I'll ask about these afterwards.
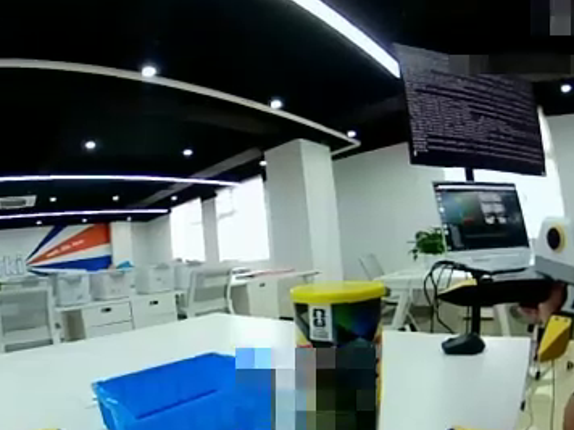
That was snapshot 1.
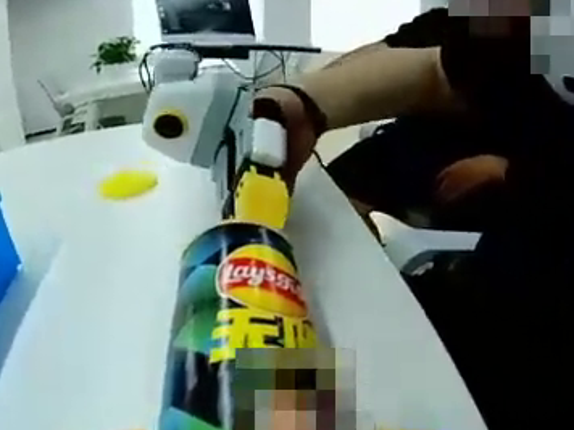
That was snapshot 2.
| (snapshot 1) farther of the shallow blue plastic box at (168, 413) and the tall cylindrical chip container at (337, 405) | The shallow blue plastic box |
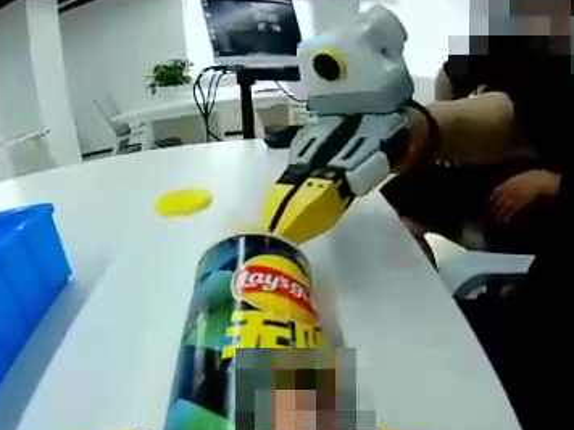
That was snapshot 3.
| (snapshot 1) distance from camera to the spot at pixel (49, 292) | 1.88 metres |
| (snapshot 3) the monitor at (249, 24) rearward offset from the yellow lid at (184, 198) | 0.45 metres |
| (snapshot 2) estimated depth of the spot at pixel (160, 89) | 0.22 metres |
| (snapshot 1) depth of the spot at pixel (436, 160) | 0.88 metres |
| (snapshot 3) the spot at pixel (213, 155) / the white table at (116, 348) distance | 0.49 metres |
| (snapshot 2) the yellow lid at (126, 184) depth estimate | 0.37 metres |
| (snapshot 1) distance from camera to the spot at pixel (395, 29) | 2.79 metres |
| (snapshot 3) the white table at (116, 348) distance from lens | 0.19 metres |
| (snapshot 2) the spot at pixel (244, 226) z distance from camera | 0.15 metres |
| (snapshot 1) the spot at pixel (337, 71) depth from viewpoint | 3.60 metres |
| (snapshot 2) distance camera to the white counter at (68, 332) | 0.17 metres |
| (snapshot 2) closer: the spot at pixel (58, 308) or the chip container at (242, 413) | The chip container at (242, 413) |
